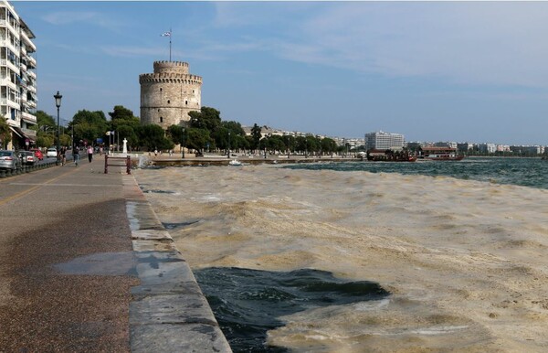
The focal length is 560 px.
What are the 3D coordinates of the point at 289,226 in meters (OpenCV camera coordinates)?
(0.32, 1.05, 11.91)

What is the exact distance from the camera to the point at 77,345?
3635mm

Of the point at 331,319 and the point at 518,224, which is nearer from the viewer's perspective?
the point at 331,319

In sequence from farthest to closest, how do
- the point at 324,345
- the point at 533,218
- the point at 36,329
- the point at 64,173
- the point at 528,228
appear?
the point at 64,173 → the point at 533,218 → the point at 528,228 → the point at 324,345 → the point at 36,329

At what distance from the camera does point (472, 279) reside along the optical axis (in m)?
7.43

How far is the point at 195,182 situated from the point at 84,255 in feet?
78.4

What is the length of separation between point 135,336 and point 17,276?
258 centimetres

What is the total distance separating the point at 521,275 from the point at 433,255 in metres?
1.69

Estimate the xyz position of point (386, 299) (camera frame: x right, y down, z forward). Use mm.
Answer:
(1251, 1362, 6254)

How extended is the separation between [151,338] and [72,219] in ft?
24.8

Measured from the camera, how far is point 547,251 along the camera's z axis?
9898mm

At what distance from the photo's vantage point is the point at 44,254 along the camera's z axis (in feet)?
22.8

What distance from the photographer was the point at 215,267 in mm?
7859

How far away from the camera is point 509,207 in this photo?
61.4 feet

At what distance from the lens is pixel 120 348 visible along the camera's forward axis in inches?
140

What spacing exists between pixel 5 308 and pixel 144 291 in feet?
3.66

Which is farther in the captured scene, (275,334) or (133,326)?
(275,334)

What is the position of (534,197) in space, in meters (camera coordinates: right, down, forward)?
(10.65, 0.88, 23.03)

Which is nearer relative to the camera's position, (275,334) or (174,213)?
(275,334)

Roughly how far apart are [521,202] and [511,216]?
18.2ft

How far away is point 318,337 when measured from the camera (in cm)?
492

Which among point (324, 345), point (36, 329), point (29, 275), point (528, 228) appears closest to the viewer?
point (36, 329)

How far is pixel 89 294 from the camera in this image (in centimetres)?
503
